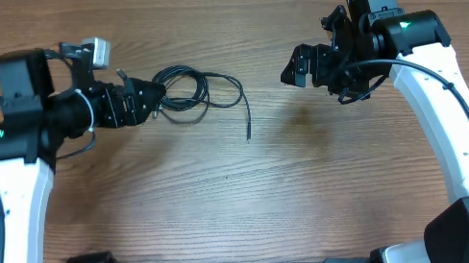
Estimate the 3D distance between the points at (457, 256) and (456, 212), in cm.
4.9
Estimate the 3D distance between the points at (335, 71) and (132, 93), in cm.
30.8
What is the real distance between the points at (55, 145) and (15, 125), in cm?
5.0
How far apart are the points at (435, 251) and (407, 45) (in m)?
0.233
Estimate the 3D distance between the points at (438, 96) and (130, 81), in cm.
38.5
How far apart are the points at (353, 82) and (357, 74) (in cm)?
2.6
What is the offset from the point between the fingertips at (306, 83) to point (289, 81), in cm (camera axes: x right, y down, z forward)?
-3.8, -0.3, -5.7
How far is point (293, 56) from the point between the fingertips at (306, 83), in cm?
9.1
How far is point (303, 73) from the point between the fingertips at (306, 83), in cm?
9.9
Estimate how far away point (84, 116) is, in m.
0.602
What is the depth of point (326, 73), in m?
0.680
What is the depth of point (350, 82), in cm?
66.8
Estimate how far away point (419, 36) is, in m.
0.516
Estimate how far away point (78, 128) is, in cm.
60.2
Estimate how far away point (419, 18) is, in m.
0.531
